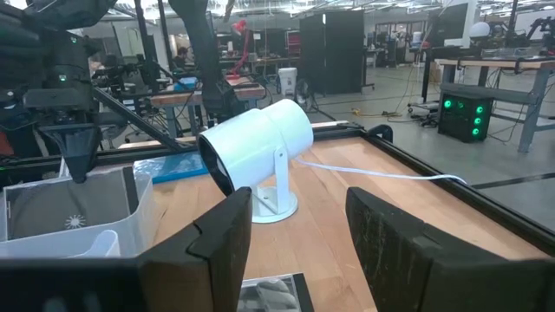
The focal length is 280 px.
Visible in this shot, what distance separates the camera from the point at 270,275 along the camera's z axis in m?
0.328

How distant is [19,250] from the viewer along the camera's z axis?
28.5cm

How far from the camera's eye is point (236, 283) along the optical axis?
8.3 cm

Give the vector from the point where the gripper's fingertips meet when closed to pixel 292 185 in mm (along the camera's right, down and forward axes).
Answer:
(19, 38, 450)

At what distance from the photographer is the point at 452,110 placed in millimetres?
3340

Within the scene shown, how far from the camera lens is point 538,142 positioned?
3.031 meters

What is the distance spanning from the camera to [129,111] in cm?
69.9

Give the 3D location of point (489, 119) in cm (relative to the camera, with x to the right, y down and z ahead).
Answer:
(235.6, -41.3, 310.9)

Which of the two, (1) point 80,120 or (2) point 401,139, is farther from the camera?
(2) point 401,139

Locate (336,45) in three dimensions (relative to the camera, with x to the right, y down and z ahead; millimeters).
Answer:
(936, -1749, 4445)

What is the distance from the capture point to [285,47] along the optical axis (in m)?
4.342

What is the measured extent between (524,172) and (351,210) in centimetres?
310.7

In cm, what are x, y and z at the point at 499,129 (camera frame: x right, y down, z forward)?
(260.3, -31.5, 328.6)

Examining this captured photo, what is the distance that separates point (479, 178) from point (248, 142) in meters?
2.607

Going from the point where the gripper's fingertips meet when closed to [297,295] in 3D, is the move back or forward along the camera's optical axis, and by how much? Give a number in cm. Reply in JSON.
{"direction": "forward", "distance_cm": 18.4}

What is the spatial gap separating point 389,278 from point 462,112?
3.807 m

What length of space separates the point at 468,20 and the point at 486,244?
13.448ft

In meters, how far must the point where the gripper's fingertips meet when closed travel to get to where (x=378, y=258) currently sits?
0.033

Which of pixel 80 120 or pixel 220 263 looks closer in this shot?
pixel 220 263

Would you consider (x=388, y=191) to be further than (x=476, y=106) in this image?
No

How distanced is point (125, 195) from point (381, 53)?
198.62 inches

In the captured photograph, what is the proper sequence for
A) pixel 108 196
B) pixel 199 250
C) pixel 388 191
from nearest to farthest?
1. pixel 199 250
2. pixel 108 196
3. pixel 388 191

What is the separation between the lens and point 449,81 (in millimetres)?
3659

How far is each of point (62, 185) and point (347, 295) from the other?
375 millimetres

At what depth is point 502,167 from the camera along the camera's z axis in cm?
250.3

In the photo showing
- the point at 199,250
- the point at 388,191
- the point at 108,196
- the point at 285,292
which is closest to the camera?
the point at 199,250

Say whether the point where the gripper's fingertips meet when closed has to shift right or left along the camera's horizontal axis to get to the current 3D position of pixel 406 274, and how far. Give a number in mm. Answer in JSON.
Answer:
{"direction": "right", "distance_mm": 22}
